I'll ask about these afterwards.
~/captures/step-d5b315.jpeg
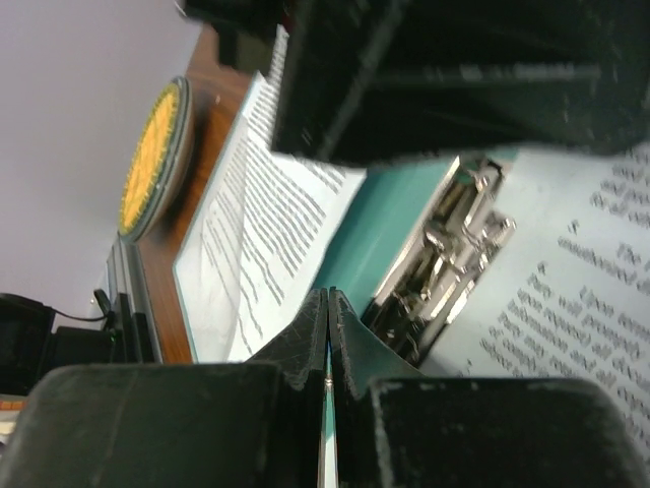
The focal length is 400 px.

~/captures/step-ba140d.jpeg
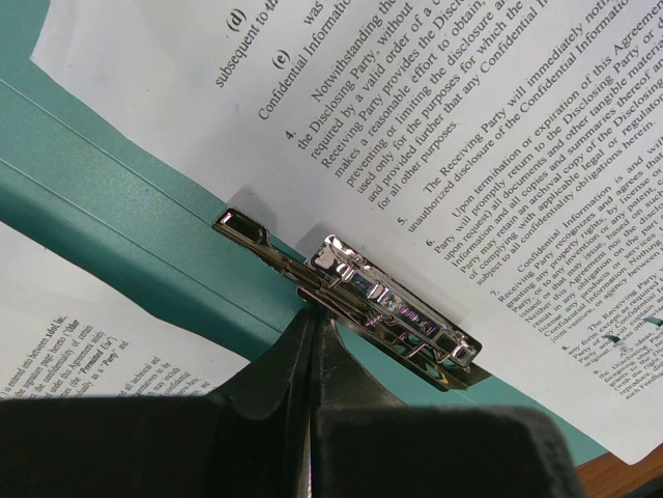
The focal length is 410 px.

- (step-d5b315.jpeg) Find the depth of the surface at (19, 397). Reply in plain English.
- 0.356 metres, roughly.
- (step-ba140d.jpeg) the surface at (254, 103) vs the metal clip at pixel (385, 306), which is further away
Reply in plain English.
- That would be the metal clip at pixel (385, 306).
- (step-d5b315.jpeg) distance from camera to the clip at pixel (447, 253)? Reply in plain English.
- Its depth is about 0.136 metres.
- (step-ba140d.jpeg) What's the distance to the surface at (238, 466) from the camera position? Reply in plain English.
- It's roughly 0.042 metres from the lens.
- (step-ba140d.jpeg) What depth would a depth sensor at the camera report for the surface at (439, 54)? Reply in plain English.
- Its depth is about 0.108 metres.
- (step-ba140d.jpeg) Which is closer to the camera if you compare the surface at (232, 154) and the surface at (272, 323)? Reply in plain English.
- The surface at (232, 154).
